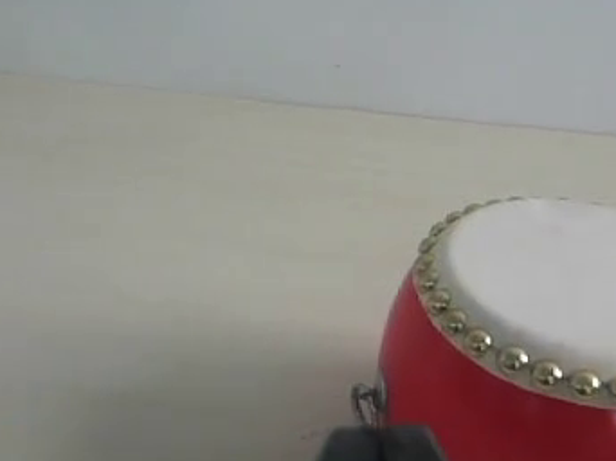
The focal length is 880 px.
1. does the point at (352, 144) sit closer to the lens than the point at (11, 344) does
no
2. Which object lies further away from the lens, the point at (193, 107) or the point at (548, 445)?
point at (193, 107)
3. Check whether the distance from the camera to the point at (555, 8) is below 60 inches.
yes
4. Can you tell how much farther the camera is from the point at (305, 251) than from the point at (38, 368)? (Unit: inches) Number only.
3.9
